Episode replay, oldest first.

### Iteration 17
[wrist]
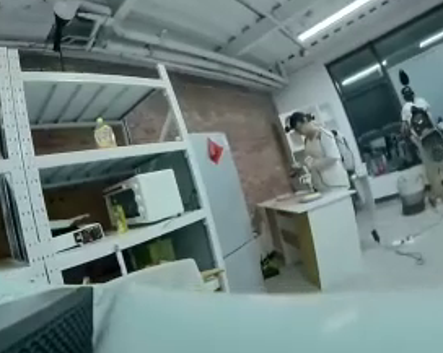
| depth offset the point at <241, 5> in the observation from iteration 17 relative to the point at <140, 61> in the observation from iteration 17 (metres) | 0.4 |

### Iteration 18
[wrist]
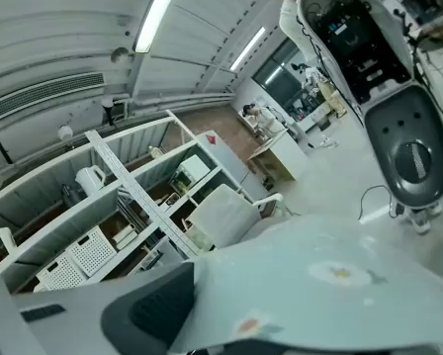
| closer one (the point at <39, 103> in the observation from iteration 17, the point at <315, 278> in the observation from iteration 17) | point at <39, 103> in the observation from iteration 17 |
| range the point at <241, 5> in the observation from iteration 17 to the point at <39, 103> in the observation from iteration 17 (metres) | 2.5 |
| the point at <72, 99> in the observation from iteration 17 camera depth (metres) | 1.2 |
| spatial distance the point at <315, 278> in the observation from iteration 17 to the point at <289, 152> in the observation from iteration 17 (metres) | 2.7 |
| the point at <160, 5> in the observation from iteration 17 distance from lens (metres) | 2.1 |
